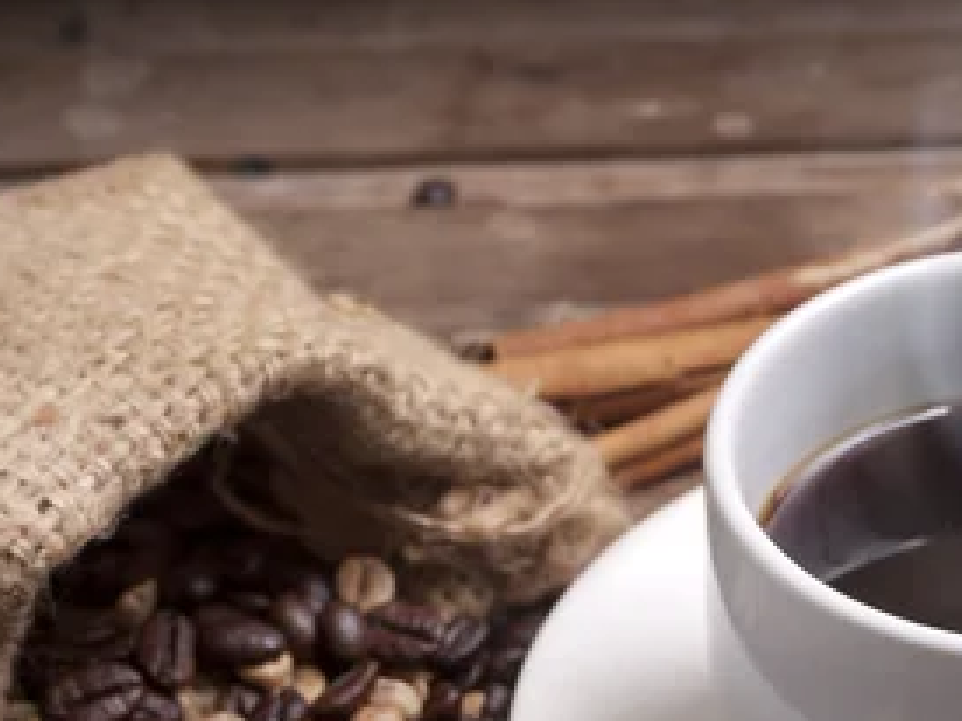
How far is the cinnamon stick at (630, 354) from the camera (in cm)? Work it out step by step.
Edge pixels: (489, 369), (768, 324)
Actual span ≈ 4.7 cm
Apparent span = √((768 - 489)² + (369 - 324)²) = 283 px
Focal length ≈ 4230 px
Distance from the camera = focal length × actual span / apparent span = 4230 × 4.7 / 283 = 70.3 cm
